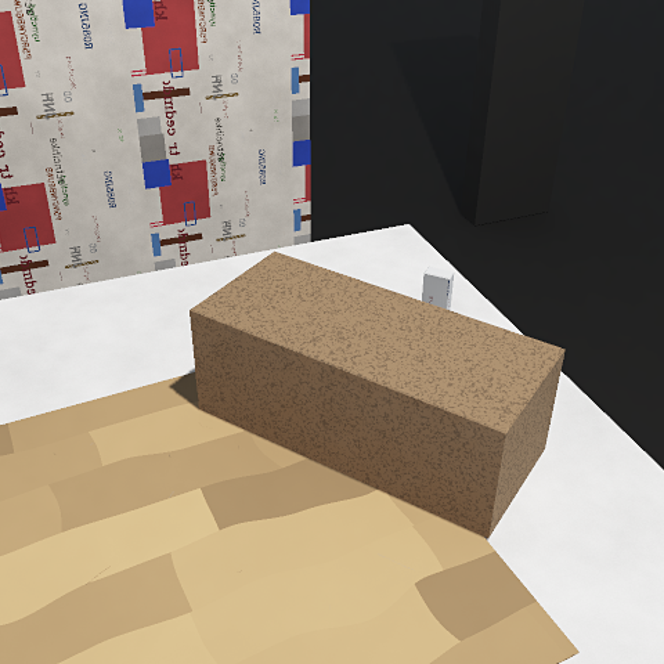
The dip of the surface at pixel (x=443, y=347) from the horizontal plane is 0°.
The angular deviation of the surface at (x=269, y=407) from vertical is 0°.
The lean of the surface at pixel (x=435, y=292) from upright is 0°.
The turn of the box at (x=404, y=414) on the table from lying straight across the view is 33°.
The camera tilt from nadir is 55°.
